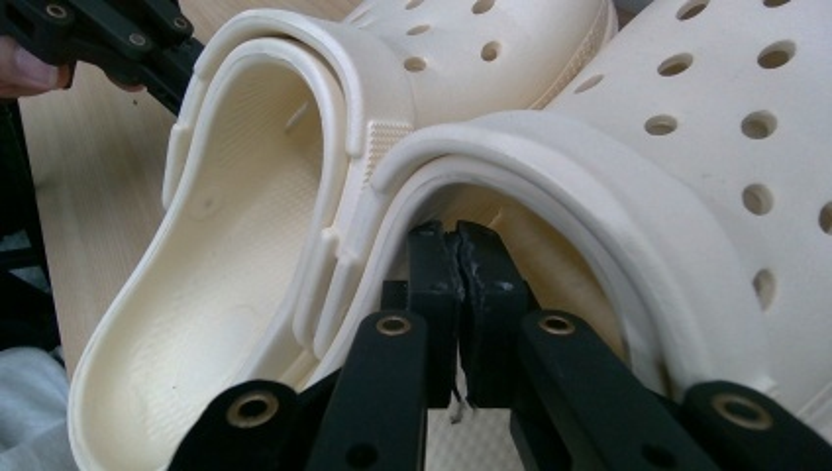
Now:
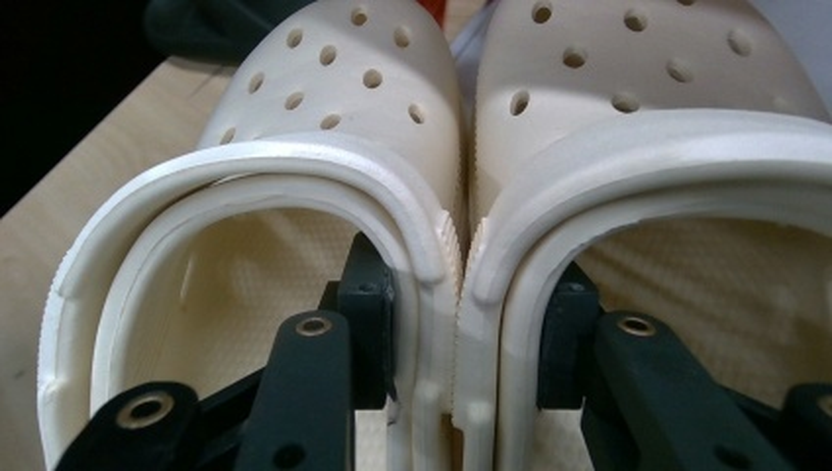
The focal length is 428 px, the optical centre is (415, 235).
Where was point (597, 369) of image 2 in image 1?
on the gripper
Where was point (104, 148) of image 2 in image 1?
out of view
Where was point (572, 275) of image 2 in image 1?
on the gripper
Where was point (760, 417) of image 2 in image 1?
on the gripper
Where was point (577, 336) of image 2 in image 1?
on the gripper
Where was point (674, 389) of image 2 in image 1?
on the gripper
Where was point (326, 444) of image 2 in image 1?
on the gripper
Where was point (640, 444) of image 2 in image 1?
on the gripper
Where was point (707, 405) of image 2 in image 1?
on the gripper
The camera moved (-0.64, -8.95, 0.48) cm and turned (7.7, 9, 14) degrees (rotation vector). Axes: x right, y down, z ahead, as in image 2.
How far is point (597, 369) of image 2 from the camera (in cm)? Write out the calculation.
Same point in image 1: it moves with the camera, so can't triangulate
Estimated depth ≈ 7.6 cm
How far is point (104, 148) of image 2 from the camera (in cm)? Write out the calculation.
Same point in image 1: out of view, so can't triangulate
Estimated depth ≈ 35.6 cm
